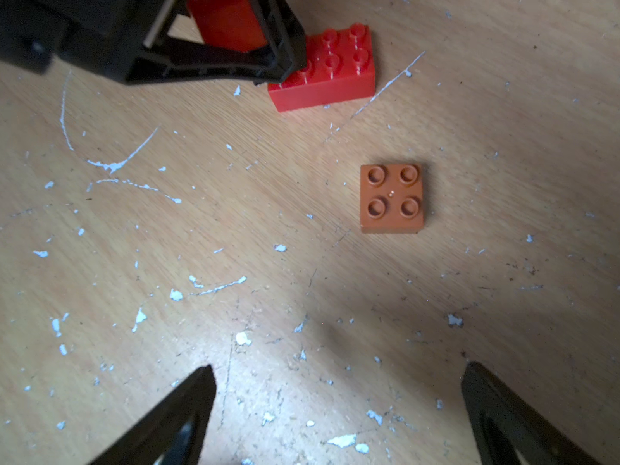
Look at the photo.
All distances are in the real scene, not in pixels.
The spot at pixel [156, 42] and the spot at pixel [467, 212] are 0.153 metres apart.
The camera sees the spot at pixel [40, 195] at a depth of 0.203 metres.
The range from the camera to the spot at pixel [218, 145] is 0.179 metres.
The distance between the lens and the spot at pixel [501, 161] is 0.139 metres.
